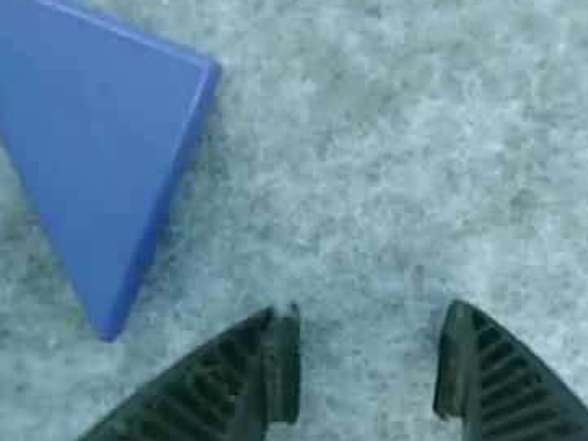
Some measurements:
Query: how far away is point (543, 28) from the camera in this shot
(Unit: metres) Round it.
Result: 0.11 metres
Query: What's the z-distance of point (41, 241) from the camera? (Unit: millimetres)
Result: 121 millimetres
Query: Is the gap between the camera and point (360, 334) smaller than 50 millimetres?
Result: Nope
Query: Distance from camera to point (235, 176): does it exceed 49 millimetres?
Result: Yep
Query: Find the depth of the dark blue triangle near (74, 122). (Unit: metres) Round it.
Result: 0.11 metres
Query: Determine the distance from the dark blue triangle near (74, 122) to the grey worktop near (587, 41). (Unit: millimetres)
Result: 79 millimetres
